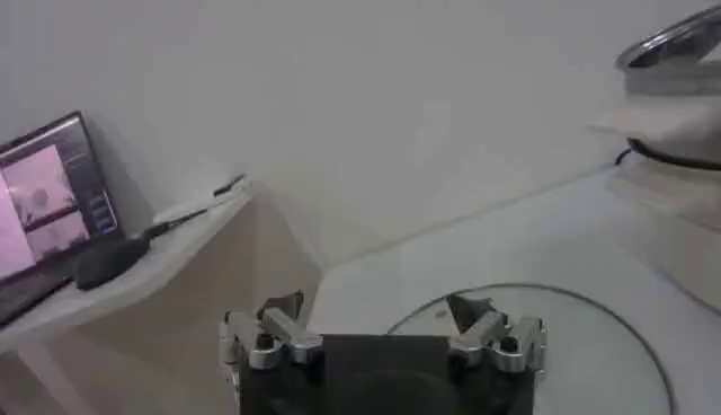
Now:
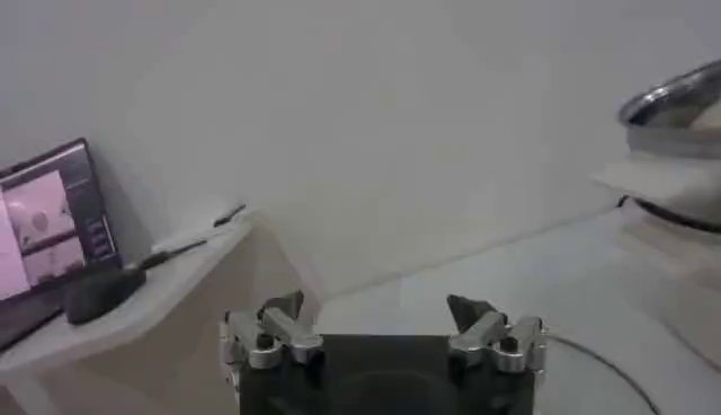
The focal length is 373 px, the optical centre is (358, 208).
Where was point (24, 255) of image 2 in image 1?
[27, 231]
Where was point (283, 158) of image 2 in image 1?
[280, 126]
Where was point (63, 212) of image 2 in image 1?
[63, 187]
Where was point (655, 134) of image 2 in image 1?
[653, 74]
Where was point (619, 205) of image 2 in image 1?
[617, 163]
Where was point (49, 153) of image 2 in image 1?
[45, 128]
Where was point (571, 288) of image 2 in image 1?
[569, 243]
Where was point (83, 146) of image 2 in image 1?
[79, 119]
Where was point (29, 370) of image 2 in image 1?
[43, 332]
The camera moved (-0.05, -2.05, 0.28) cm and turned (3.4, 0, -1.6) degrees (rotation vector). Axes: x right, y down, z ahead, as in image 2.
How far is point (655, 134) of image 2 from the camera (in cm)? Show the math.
Match in image 1: (653, 74)
Lens distortion: small
Corrected for the turn = (653, 74) rotated by (-3.4, 0, 1.6) degrees = (651, 107)
Shift in y = 107 − 134 = -27 px
Pixels from centre = 107 − 208 = -101 px
Depth = (focal length × move down − pixels from centre × move ahead) / shift = (373 × (-2.05) − (-101) × 0.28) / (-27) = (-764.65 − (-28.28)) / (-27) = -736.37 / (-27) = 27.3 cm
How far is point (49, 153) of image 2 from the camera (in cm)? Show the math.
Match in image 1: (45, 128)
Lens distortion: small
Corrected for the turn = (45, 128) rotated by (-3.4, 0, 1.6) degrees = (51, 142)
Shift in y = 142 − 153 = -11 px
Pixels from centre = 142 − 208 = -66 px
Depth = (focal length × move down − pixels from centre × move ahead) / shift = (373 × (-2.05) − (-66) × 0.28) / (-11) = (-764.65 − (-18.48)) / (-11) = -746.17 / (-11) = 67.8 cm
